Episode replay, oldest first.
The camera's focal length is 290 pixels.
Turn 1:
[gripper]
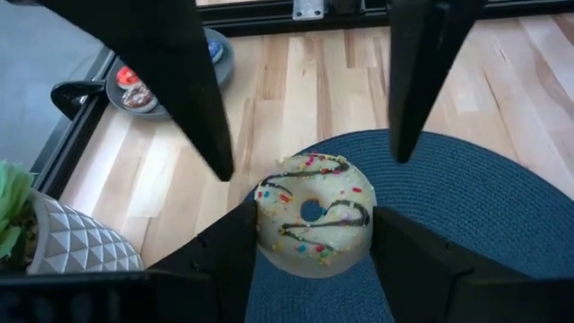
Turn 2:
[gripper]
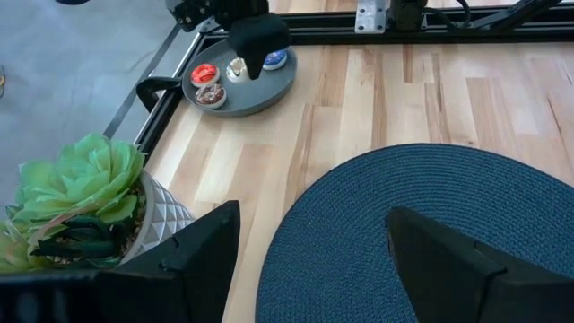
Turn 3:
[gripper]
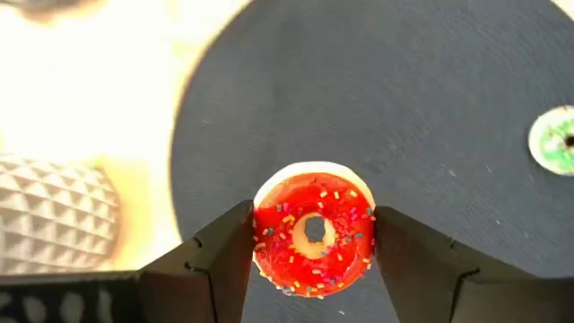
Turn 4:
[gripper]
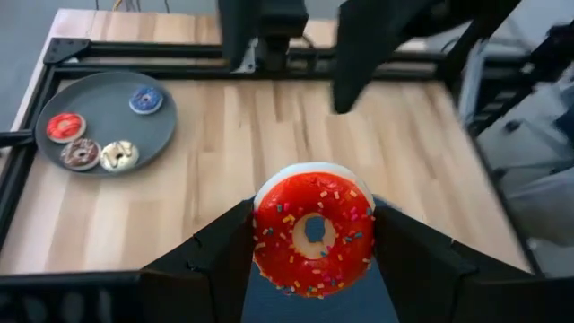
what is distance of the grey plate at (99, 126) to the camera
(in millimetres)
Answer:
approx. 450 millimetres
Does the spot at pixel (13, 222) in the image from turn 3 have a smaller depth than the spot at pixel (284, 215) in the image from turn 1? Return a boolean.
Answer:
false
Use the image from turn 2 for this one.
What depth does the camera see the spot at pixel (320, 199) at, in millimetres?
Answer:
approx. 347 millimetres
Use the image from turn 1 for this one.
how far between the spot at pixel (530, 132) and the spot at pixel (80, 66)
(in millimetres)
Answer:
approx. 2469 millimetres
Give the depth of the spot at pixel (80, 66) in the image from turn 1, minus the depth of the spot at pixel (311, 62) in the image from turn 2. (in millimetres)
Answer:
1486 millimetres
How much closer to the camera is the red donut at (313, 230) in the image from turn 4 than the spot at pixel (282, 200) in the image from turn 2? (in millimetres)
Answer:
255 millimetres
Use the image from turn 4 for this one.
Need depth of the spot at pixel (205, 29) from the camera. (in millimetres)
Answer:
approx. 580 millimetres
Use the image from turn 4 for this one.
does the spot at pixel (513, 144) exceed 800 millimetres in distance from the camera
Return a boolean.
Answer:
true
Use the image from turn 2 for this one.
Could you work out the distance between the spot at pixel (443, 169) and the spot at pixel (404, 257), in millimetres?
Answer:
approx. 295 millimetres
